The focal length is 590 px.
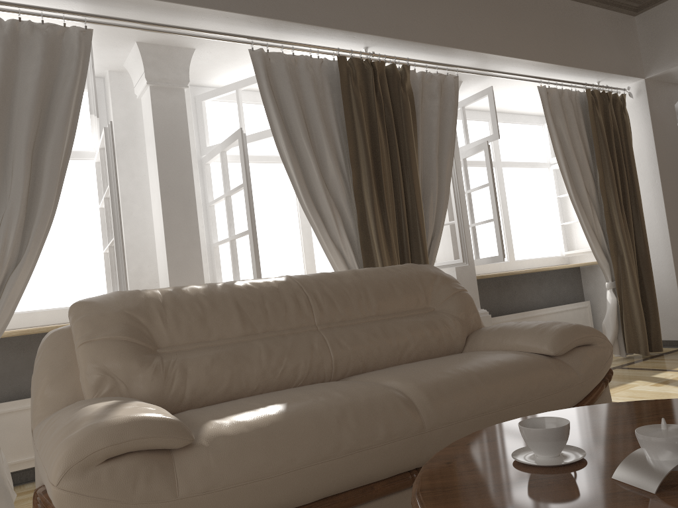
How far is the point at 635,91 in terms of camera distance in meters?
5.10

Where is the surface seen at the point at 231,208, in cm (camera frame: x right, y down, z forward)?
(-66, -28, 362)

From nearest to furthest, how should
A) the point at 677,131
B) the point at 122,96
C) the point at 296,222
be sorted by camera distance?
the point at 122,96 → the point at 296,222 → the point at 677,131

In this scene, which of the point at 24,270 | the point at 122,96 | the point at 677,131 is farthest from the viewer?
the point at 677,131

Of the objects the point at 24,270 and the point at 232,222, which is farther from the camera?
the point at 232,222

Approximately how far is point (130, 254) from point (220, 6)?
4.94ft

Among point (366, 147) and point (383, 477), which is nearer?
point (383, 477)

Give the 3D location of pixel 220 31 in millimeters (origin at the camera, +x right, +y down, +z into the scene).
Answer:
(-652, -1228, 3237)

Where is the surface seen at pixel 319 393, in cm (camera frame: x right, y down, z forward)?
(-6, 45, 187)

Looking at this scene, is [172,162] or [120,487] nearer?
[120,487]

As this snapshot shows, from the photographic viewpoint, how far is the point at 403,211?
3.61 meters

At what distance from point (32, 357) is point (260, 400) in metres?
1.92

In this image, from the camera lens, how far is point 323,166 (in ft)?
11.4

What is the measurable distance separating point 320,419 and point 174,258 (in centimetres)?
185

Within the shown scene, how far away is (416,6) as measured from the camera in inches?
147

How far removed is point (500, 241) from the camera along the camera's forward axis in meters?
4.35

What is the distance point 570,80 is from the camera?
4.82 metres

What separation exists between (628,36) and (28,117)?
4662 millimetres

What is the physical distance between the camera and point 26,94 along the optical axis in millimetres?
2643

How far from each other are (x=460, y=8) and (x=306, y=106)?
1359 mm

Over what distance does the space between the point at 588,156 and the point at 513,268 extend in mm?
1178

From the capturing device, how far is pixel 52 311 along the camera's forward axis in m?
3.35

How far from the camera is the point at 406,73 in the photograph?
3.74m
